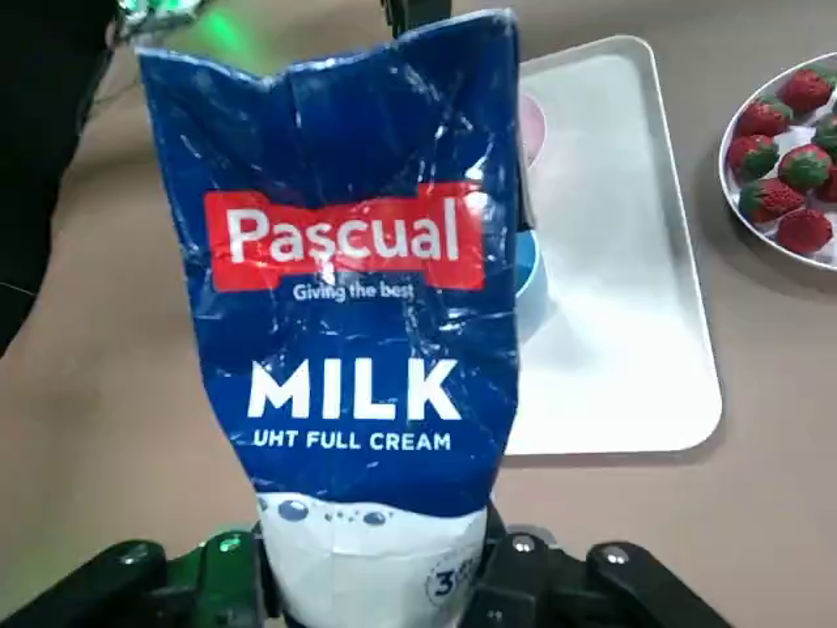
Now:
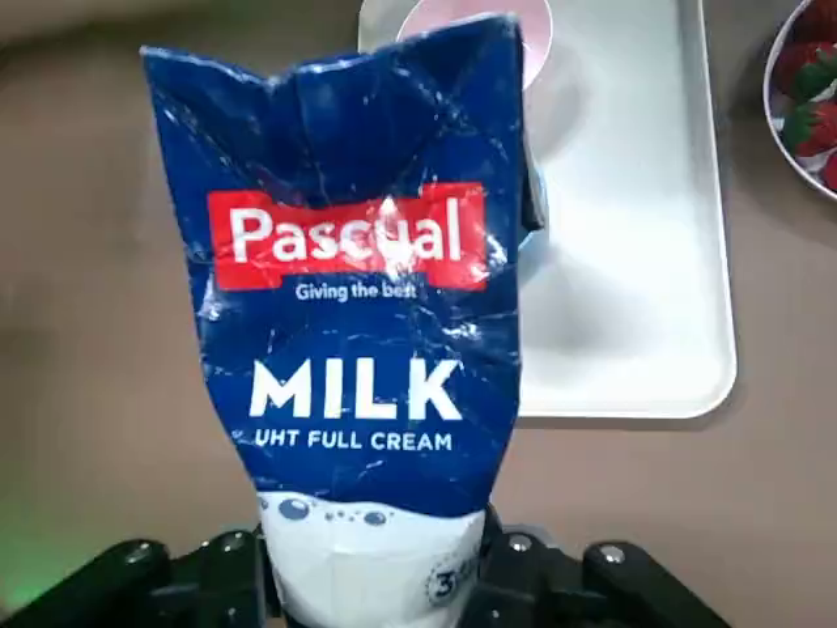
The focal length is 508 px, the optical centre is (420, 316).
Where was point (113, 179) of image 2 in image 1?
[166, 255]
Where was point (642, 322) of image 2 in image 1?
[632, 366]
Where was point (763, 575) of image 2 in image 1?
[764, 606]
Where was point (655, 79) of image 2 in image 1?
[631, 164]
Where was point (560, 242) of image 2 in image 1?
[554, 298]
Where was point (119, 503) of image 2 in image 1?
hidden
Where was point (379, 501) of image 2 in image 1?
moved
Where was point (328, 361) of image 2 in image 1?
moved
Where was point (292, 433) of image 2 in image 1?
moved
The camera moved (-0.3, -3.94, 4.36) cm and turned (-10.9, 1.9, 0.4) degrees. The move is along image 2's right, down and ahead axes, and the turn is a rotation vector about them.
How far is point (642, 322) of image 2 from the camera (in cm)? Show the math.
In image 1: (632, 366)
Lens distortion: small
Corrected for the turn = (632, 366) rotated by (10.9, -1.9, -0.4) degrees = (612, 268)
Shift in y = 268 - 322 = -54 px
Pixels from centre = 268 - 316 = -48 px
Depth = (focal length · move down - pixels from centre · move ahead) / shift = (508 · (-3.94) - (-48) · 4.36) / (-54) = (-2001.52 - (-209.28)) / (-54) = -1792.24 / (-54) = 33.2 cm
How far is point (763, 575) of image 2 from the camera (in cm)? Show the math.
In image 1: (764, 606)
Lens distortion: small
Corrected for the turn = (764, 606) rotated by (10.9, -1.9, -0.4) degrees = (715, 483)
Shift in y = 483 - 575 = -92 px
Pixels from centre = 483 - 316 = 167 px
Depth = (focal length · move down - pixels from centre · move ahead) / shift = (508 · (-3.94) - 167 · 4.36) / (-92) = (-2001.52 - 728.12) / (-92) = -2729.64 / (-92) = 29.7 cm
